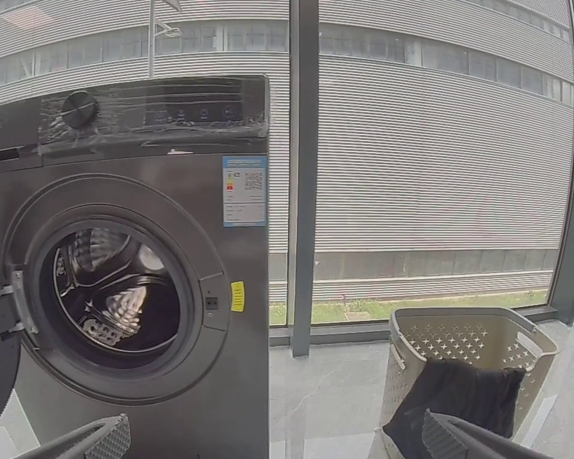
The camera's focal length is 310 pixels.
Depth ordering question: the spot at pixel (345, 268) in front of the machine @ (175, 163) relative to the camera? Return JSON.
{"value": false}
